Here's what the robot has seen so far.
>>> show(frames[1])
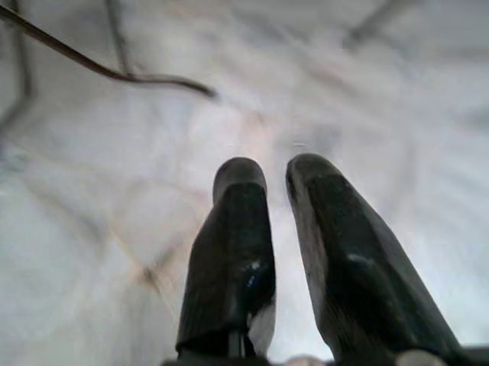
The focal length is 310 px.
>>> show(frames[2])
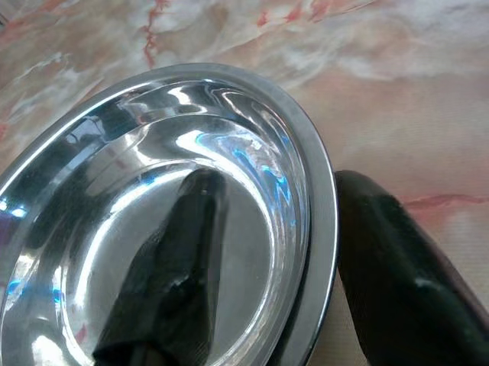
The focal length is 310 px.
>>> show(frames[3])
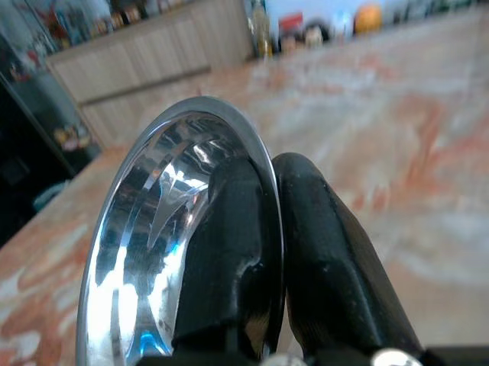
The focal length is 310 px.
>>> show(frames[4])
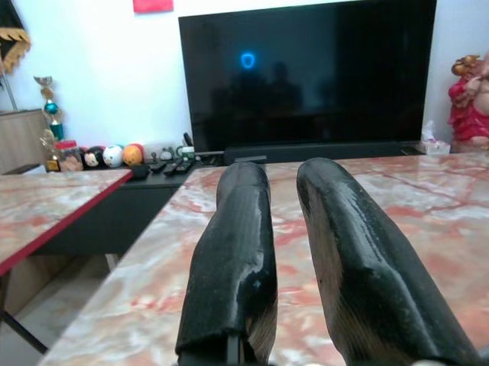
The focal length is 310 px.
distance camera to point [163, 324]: 33.8cm
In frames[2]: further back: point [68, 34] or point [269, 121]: point [68, 34]
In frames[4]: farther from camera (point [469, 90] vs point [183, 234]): point [469, 90]
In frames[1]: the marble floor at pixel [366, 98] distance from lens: 84.2cm
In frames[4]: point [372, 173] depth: 74.2cm
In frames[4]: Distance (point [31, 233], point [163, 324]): 41.8cm
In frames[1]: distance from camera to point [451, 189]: 78.0cm
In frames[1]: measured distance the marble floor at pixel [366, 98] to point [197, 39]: 54.3cm
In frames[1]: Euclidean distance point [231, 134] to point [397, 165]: 44.4cm
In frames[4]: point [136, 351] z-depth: 30.8cm
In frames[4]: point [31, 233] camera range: 59.5cm
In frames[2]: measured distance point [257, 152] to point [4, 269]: 13.1cm
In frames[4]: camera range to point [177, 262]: 45.3cm
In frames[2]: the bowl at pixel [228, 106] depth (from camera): 13.8cm
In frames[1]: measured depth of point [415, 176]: 78.8cm
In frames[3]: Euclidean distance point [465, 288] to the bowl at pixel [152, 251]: 19.7cm
